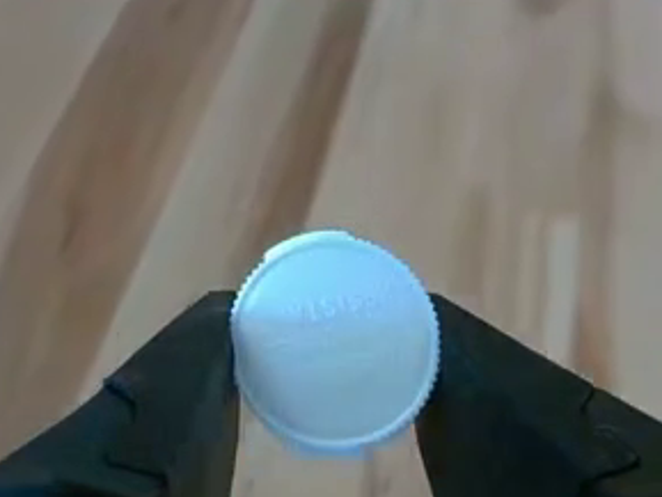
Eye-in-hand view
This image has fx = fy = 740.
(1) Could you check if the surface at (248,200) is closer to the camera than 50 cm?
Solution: yes
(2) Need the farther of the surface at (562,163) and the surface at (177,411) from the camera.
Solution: surface at (562,163)
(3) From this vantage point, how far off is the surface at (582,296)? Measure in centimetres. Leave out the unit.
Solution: 24.6
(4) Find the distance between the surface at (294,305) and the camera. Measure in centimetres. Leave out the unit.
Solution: 9.2
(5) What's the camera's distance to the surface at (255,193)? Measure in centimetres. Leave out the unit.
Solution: 24.0
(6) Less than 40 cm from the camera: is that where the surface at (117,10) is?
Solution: yes
